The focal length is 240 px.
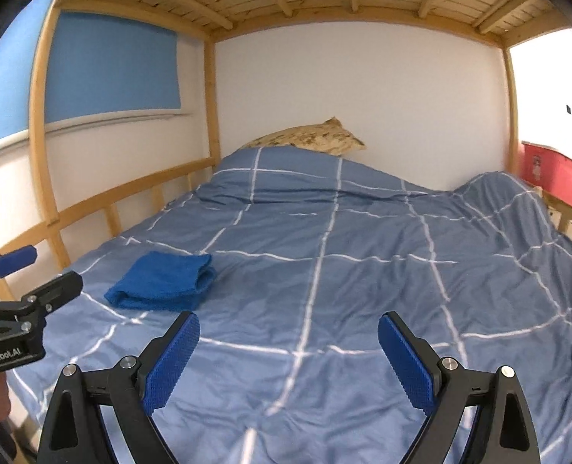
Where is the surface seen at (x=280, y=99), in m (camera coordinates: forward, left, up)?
(1.213, 0.032, 0.765)

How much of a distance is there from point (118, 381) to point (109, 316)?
1.545 feet

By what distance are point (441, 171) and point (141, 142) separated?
1.565 metres

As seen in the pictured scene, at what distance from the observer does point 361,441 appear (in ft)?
0.593

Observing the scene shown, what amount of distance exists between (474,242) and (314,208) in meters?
0.567

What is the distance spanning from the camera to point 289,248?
0.612 metres

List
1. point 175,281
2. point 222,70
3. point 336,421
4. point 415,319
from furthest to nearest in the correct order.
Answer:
point 222,70 → point 175,281 → point 415,319 → point 336,421

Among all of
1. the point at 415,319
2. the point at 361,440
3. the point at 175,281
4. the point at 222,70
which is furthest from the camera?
the point at 222,70

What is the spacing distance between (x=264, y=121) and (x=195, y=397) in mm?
1362

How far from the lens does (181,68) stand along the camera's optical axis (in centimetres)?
107.3

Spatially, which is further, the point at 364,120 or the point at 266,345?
the point at 364,120

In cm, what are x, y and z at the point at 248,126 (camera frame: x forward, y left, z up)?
(133.2, 22.9, 64.1)

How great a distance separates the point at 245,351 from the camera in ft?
1.097

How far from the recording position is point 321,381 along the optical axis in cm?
27.6

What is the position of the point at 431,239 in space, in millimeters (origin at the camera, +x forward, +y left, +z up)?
(600, -424, -17)

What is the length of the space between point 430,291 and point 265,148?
0.790 meters

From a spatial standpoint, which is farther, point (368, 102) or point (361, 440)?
point (368, 102)

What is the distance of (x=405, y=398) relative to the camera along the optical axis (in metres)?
0.226

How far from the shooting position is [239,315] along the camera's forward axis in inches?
16.33

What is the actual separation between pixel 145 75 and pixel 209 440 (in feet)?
4.493

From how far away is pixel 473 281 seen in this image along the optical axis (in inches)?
16.79

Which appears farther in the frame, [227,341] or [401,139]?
[401,139]

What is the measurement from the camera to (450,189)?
1084mm
